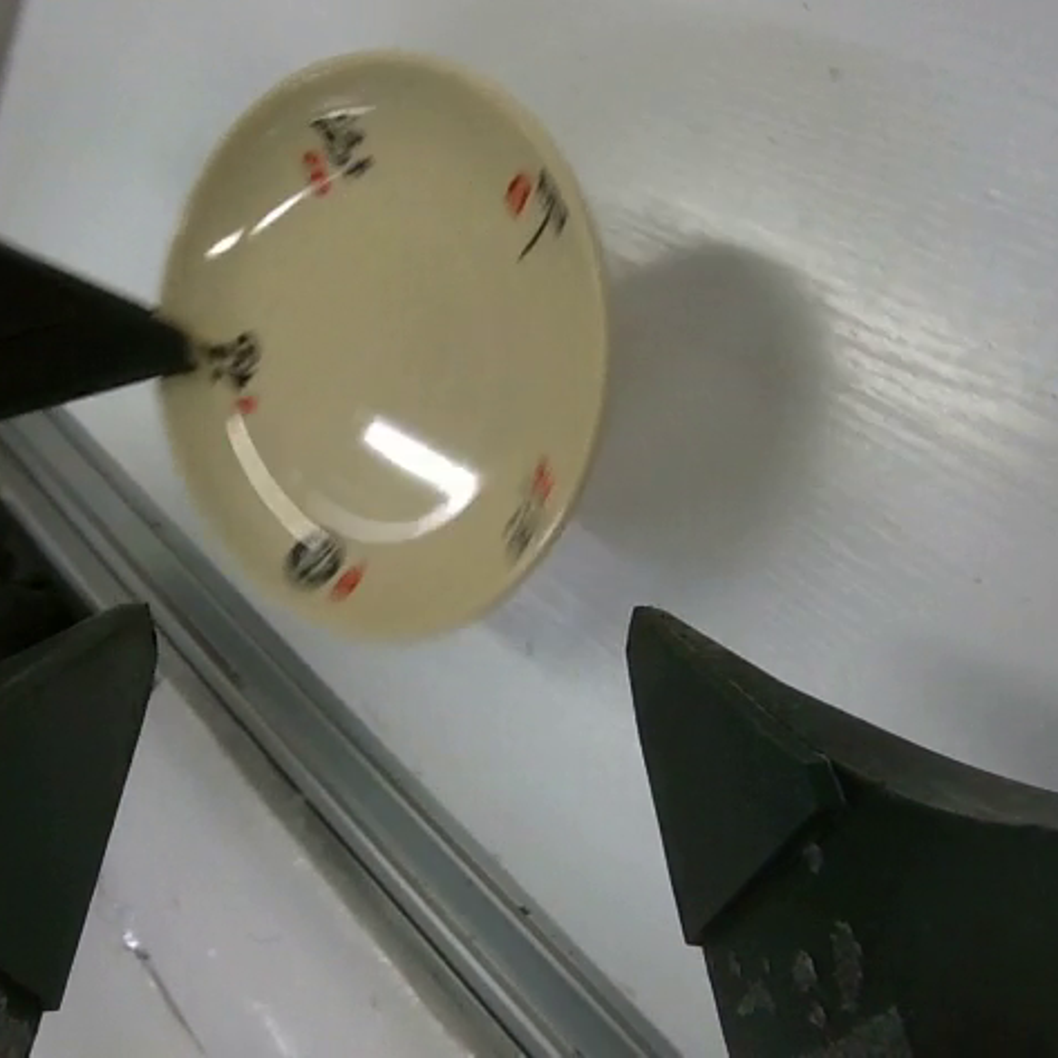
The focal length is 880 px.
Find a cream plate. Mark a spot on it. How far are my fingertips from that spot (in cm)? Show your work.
Where the fingertips would meet: at (385, 628), depth: about 14.9 cm
Cream plate: at (383, 437), depth: about 24.2 cm
Forward = object depth - fingertip depth = 24.2 - 14.9 = 9.3 cm
Right of the fingertips: about -0.4 cm
Down from the fingertips: about -4.0 cm
Total distance = sqrt(forward^2 + right^2 + down^2) = sqrt(9.3^2 + (-0.4)^2 + (-4.0)^2) = 10.1 cm
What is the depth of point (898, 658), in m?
0.240
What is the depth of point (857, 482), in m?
0.246
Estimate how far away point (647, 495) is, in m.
0.286
